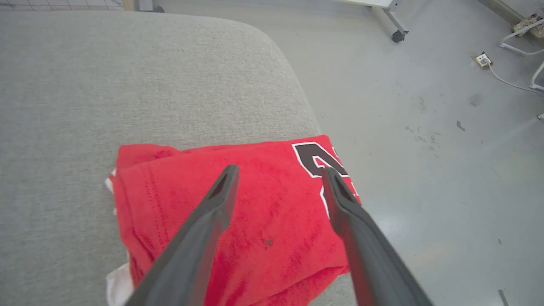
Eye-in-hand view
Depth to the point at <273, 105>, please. Depth: 10.2 inches.
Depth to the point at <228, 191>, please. Depth: 3.5 inches.
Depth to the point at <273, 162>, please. Depth: 7.4 inches.
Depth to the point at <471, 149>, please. Depth: 34.4 inches.
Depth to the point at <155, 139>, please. Depth: 7.4 inches.
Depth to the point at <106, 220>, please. Depth: 5.9 inches.
